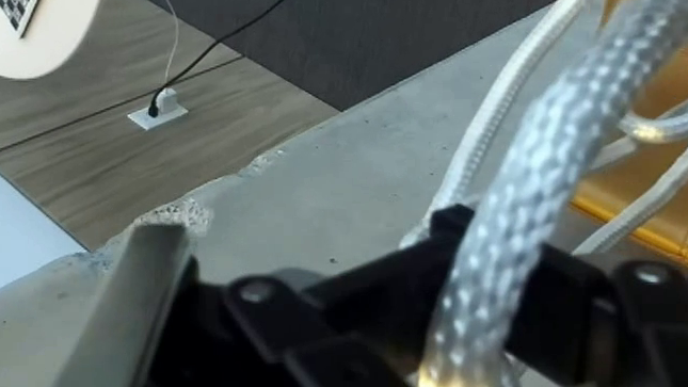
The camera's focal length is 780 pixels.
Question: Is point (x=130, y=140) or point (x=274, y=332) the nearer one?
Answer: point (x=274, y=332)

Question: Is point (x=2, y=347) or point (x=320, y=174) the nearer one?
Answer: point (x=2, y=347)

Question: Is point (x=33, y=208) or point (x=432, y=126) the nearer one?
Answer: point (x=432, y=126)

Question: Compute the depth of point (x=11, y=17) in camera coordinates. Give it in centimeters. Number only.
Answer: 118.5

